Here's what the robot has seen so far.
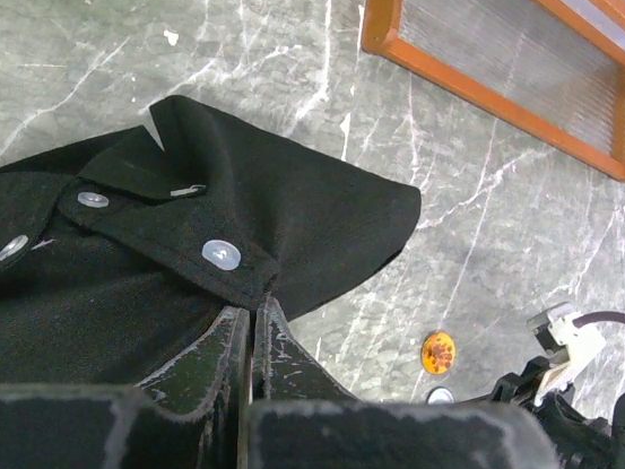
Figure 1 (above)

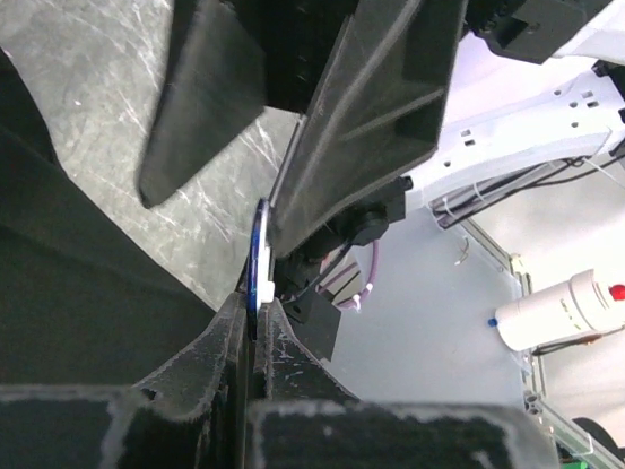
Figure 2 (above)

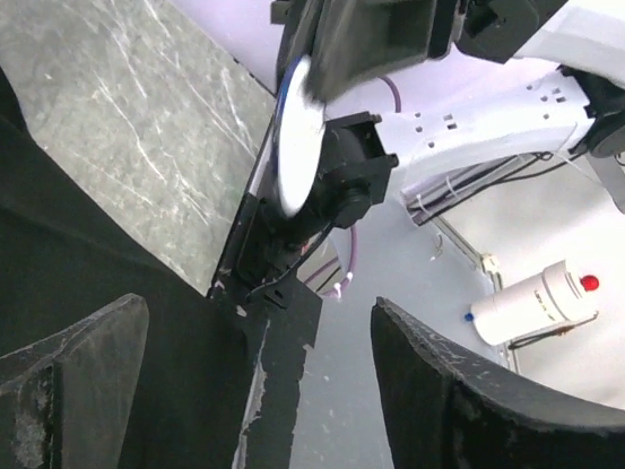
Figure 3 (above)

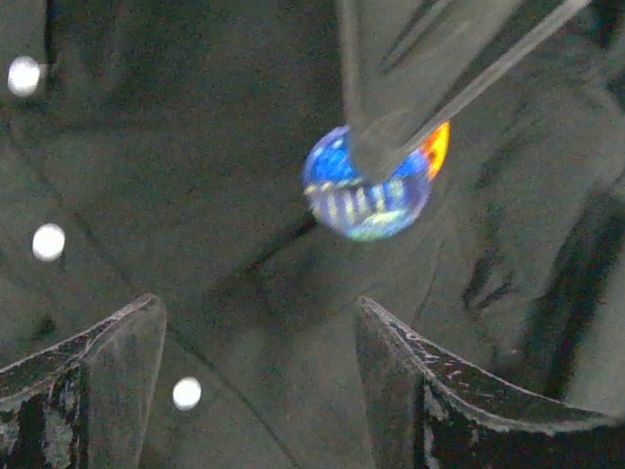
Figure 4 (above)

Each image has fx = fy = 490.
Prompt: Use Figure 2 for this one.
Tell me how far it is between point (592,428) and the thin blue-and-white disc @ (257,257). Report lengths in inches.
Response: 61.6 inches.

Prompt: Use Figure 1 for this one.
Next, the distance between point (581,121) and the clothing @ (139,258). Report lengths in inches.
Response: 26.9 inches.

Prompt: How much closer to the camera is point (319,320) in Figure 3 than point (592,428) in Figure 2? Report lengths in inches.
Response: 34.1 inches.

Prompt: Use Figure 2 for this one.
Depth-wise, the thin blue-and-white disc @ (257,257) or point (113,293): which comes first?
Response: The thin blue-and-white disc @ (257,257).

